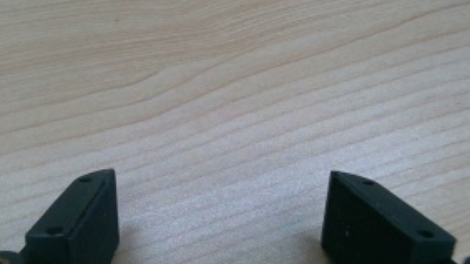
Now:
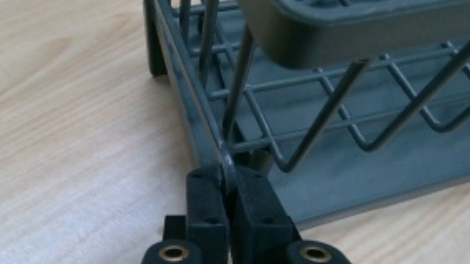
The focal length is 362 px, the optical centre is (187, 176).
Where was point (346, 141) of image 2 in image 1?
out of view
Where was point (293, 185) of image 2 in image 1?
out of view
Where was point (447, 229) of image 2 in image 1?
out of view
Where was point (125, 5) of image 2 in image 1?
out of view
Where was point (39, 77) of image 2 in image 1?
out of view
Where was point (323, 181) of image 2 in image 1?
out of view
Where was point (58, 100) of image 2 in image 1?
out of view
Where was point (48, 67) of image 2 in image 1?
out of view
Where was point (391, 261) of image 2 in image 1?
out of view
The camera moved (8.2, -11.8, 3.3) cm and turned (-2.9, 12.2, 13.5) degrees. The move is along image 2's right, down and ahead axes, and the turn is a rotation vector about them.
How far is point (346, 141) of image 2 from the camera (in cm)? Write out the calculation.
Same point in image 1: out of view, so can't triangulate
Depth by eye ≈ 15.1 cm
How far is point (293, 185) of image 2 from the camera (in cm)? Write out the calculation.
Same point in image 1: out of view, so can't triangulate
Depth by eye ≈ 13.7 cm
